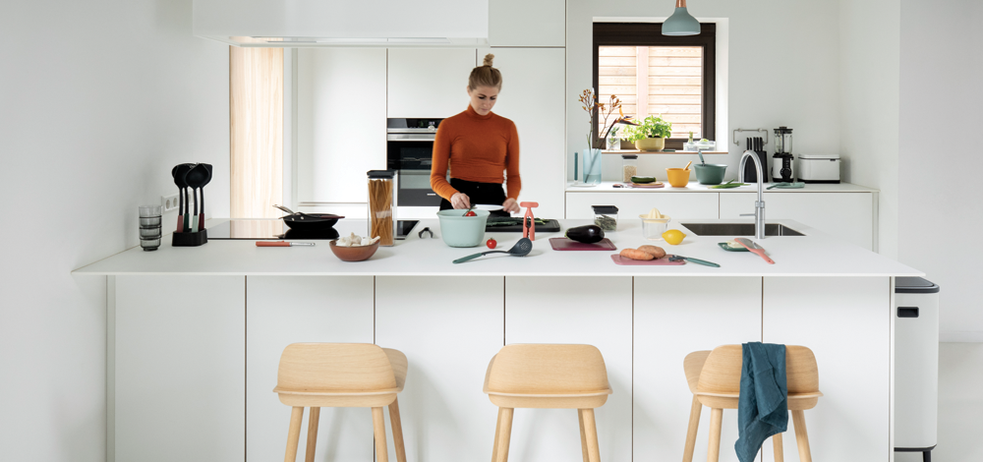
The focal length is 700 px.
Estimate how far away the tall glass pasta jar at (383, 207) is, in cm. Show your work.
Endpoints: (381, 169), (381, 245)
True size ≈ 26.4 cm
Size in the image = 245 − 169 = 76 px
Distance = focal length × true size ÷ size in the image = 700 × 26.4 ÷ 76 = 243.2 cm
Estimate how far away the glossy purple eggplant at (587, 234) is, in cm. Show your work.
Endpoints: (566, 236), (603, 232)
True size ≈ 13.1 cm
Size in the image = √((603 − 566)² + (236 − 232)²) = 37 px
Distance = focal length × true size ÷ size in the image = 700 × 13.1 ÷ 37 = 247.8 cm
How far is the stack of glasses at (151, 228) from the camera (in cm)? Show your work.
Endpoints: (150, 205), (150, 250)
True size ≈ 15.7 cm
Size in the image = 250 − 205 = 45 px
Distance = focal length × true size ÷ size in the image = 700 × 15.7 ÷ 45 = 244.2 cm
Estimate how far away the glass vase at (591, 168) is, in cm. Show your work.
Endpoints: (592, 148), (592, 184)
True size ≈ 24.6 cm
Size in the image = 184 − 148 = 36 px
Distance = focal length × true size ÷ size in the image = 700 × 24.6 ÷ 36 = 478.3 cm
